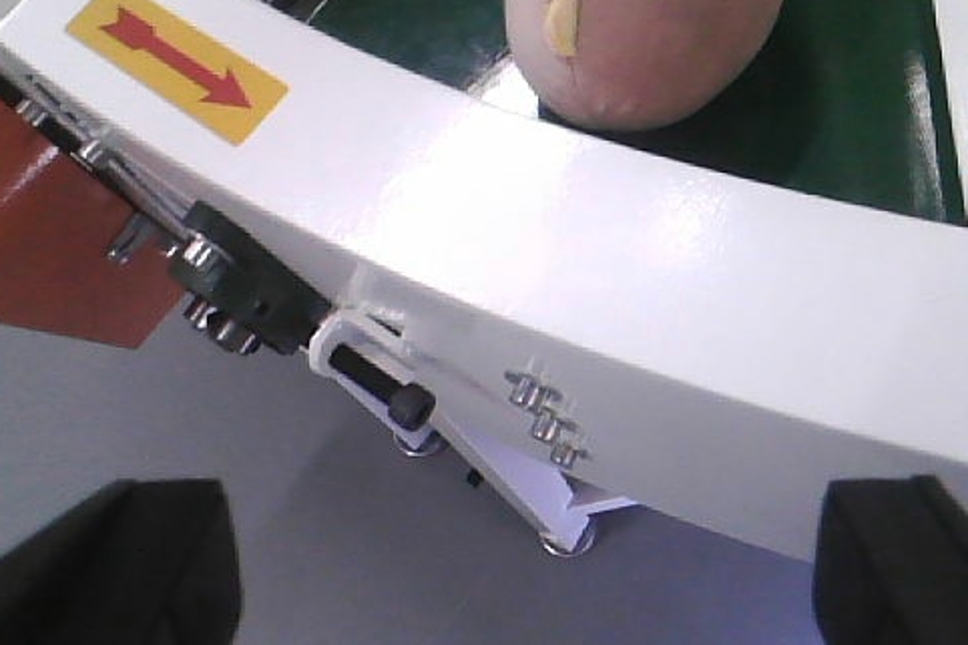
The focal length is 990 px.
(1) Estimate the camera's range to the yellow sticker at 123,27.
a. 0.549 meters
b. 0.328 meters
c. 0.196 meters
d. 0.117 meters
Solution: b
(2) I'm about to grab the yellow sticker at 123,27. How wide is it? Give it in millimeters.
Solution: 24 millimeters
